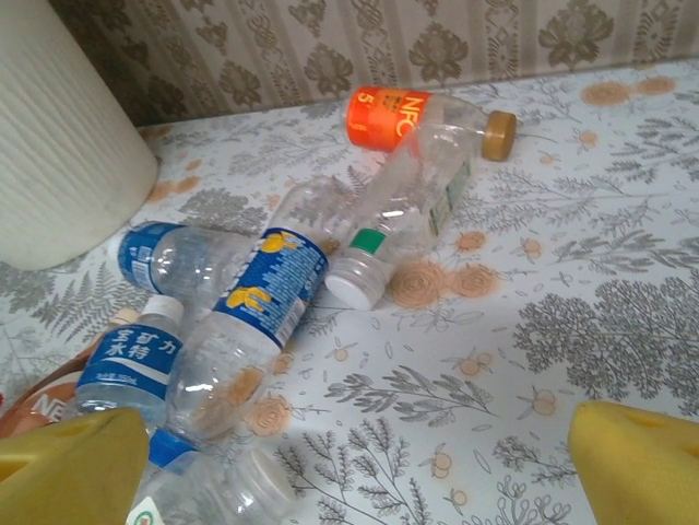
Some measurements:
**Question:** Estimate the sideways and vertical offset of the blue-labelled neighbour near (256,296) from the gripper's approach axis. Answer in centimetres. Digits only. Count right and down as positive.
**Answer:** -6.4, 7.0

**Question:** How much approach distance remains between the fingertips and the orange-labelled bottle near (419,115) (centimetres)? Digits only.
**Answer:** 32.0

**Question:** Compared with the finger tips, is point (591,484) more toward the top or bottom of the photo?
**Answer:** bottom

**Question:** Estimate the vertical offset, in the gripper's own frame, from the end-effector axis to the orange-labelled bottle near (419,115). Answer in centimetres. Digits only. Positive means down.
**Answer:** -3.1

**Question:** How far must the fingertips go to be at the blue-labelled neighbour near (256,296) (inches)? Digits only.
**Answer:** 8.0

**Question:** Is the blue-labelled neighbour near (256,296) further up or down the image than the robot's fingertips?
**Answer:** up

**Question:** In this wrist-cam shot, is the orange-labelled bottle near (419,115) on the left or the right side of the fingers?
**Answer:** right

